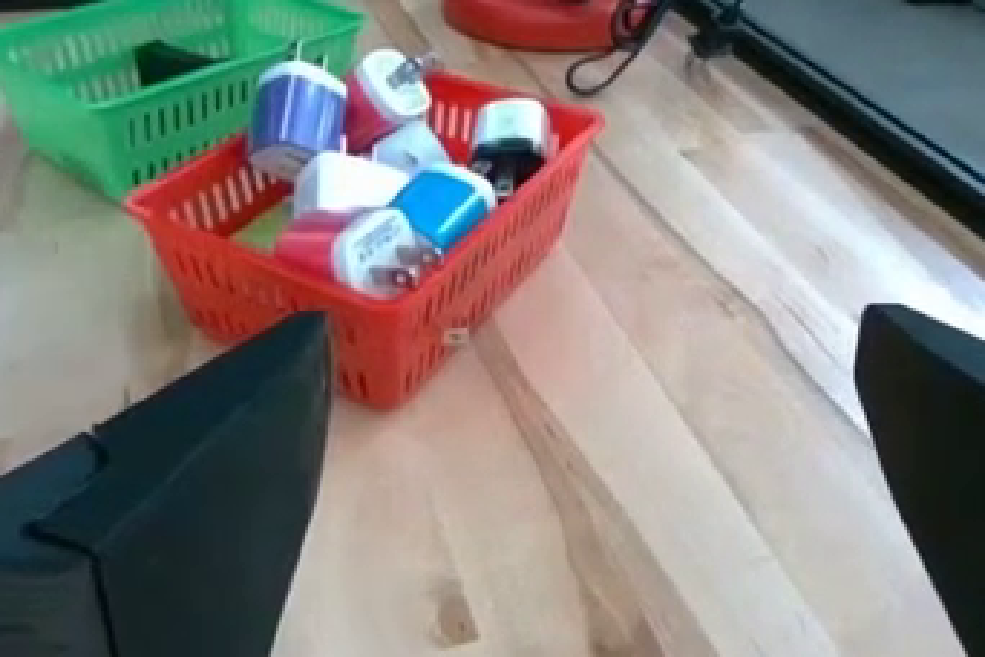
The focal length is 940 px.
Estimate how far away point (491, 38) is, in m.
0.60
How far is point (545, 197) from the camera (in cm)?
35.3
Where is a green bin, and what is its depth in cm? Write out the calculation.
Location: (116, 131)
Edge pixels: (17, 124), (355, 37)
Span in pixels = √((355 − 17)² + (124 − 37)²) = 349 px
Actual span ≈ 15.6 cm
Distance = focal length × actual span / span in pixels = 940 × 15.6 / 349 = 42.0 cm
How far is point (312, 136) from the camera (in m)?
0.34
